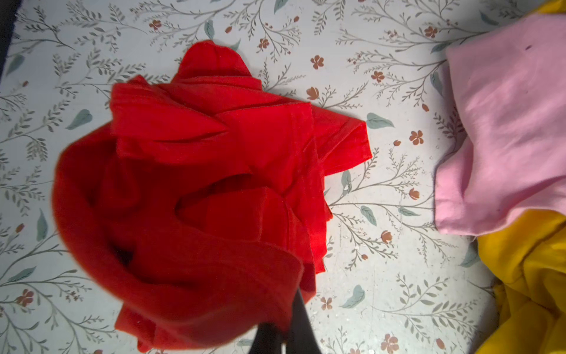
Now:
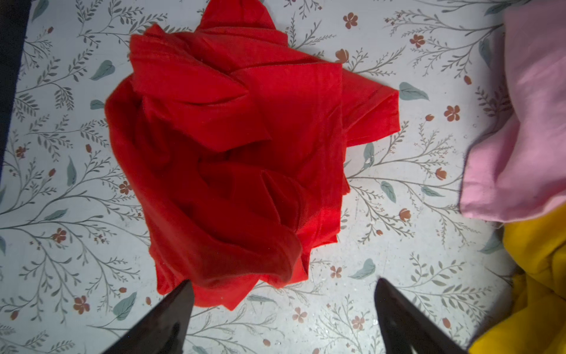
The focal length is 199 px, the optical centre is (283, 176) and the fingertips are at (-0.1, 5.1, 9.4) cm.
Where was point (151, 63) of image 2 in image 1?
[135, 107]
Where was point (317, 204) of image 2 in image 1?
[304, 230]
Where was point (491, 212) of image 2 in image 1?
[464, 226]
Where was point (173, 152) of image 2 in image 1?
[144, 193]
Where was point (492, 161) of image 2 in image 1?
[457, 179]
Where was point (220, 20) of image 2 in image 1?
[197, 68]
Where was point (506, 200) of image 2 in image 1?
[475, 214]
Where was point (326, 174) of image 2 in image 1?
[308, 202]
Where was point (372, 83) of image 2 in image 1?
[341, 116]
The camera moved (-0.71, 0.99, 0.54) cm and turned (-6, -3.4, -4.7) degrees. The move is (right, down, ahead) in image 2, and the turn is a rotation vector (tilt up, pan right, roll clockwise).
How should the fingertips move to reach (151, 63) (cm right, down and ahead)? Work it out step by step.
Same point in image 1: (135, 107)
Lens distortion: small, but non-square pixels can throw off triangulation
Depth by eye ≈ 12.9 cm
Right of the camera ≈ -8.6 cm
Down from the camera ≈ -6.9 cm
Offset = (right, down, depth) - fingertips = (-8.6, -6.9, 12.9) - (-0.1, 5.1, 9.4) = (-8.5, -12.0, 3.5) cm
Would closing now pinch that exact spot? no
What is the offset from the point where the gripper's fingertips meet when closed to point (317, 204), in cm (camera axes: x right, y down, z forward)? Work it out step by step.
Same point in image 1: (304, 230)
Lens distortion: small, but non-square pixels can throw off triangulation
Depth by eye ≈ 17.1 cm
Right of the camera ≈ 2.9 cm
Down from the camera ≈ 2.2 cm
Offset = (right, down, depth) - fingertips = (2.9, 2.2, 17.1) - (-0.1, 5.1, 9.4) = (3.0, -2.9, 7.7) cm
Would closing now pinch that exact spot? no
